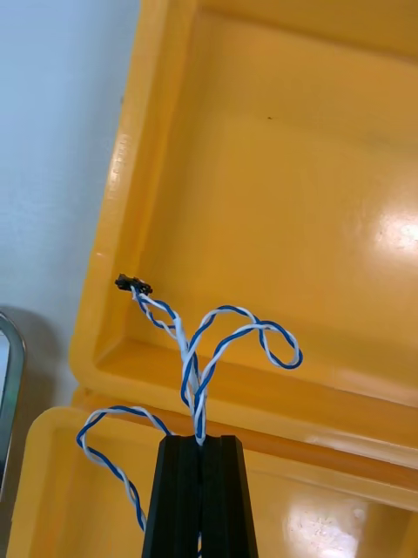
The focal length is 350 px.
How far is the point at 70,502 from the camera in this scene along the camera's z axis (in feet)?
1.005

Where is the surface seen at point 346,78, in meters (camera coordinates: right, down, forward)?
(0.113, -0.156, 0.265)

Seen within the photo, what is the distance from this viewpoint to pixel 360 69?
0.264 meters

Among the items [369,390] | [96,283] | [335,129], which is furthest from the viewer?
[369,390]

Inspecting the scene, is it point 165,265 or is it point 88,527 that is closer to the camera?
point 165,265

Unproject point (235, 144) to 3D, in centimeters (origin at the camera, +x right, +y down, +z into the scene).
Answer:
(2.7, -10.7, 27.3)

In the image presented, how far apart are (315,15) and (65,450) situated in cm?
38.3

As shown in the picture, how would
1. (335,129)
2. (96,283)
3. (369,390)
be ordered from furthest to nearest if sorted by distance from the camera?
(369,390), (335,129), (96,283)

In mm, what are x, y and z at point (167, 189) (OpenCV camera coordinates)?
(-27, -72, 278)

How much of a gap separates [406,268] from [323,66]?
0.173 m

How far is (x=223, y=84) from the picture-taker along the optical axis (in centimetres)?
26.8

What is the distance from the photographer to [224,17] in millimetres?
263

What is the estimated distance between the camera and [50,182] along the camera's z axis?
282mm

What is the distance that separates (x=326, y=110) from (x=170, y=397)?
24.6 cm

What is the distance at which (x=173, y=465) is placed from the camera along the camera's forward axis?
0.091 meters

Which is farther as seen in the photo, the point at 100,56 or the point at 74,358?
the point at 100,56

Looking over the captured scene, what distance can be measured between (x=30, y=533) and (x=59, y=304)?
16.6 cm

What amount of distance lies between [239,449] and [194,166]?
0.226 meters

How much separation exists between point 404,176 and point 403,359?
150mm

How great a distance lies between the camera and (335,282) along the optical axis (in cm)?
28.1

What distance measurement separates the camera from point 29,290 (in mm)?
292

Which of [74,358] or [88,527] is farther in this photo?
[88,527]

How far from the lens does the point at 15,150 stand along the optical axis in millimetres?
280
